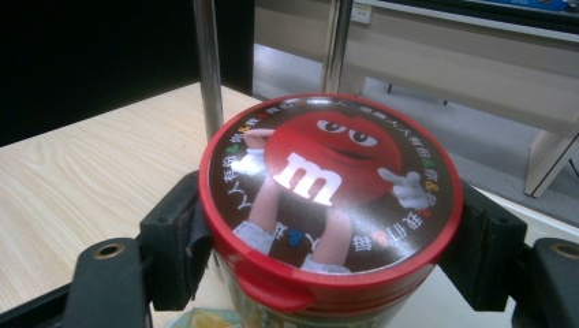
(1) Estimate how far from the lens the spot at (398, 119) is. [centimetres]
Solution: 9.5
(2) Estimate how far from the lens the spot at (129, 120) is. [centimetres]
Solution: 50.5
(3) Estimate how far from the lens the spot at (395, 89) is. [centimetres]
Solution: 245.6
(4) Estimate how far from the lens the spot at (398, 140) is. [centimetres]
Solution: 8.7
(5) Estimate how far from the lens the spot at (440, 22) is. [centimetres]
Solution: 145.7
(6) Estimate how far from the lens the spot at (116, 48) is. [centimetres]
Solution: 81.9
